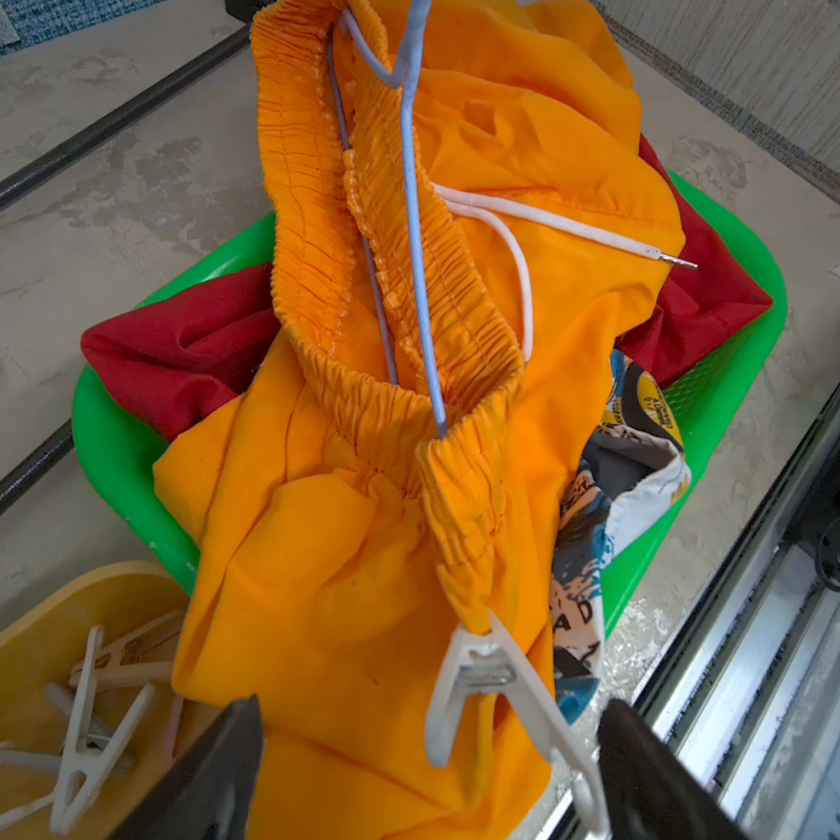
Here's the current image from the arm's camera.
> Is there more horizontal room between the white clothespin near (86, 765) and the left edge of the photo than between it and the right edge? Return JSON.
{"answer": "no"}
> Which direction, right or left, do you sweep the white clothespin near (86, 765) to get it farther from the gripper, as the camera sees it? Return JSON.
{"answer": "left"}
